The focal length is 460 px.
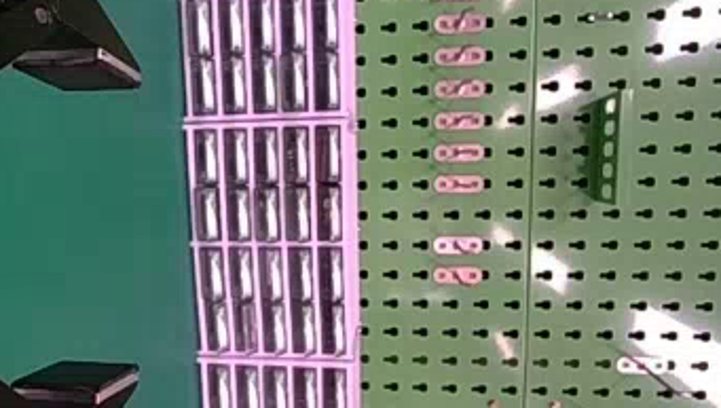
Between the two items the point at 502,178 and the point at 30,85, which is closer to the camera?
the point at 30,85

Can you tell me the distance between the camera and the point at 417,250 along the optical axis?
0.753 metres

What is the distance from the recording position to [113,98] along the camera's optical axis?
0.472 meters

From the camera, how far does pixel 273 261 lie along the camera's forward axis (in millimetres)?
619

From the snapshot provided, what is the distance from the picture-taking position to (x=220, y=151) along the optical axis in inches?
24.12

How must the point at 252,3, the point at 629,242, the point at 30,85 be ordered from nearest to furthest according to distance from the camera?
the point at 30,85 → the point at 252,3 → the point at 629,242

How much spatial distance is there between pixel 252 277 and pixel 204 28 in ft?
1.113

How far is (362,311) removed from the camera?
2.523ft

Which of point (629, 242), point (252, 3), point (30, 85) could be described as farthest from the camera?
point (629, 242)

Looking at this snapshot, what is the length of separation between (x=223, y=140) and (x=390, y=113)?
273 mm

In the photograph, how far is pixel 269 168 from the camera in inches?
23.90

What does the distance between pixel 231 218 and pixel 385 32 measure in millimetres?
381

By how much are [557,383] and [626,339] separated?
0.132m

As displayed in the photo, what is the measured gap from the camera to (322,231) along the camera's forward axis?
61.5 centimetres

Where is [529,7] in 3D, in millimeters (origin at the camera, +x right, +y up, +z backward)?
(257, 300, -716)

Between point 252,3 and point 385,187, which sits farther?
point 385,187

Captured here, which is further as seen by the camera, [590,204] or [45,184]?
[590,204]

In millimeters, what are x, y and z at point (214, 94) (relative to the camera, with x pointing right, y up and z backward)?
(-197, 147, -615)

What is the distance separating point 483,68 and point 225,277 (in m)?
0.502

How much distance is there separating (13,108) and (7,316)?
0.523 ft

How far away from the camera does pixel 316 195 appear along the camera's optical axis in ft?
1.992

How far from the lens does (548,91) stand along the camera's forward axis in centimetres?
72.3

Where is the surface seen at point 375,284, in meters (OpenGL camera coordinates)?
(0.024, -0.136, -0.764)
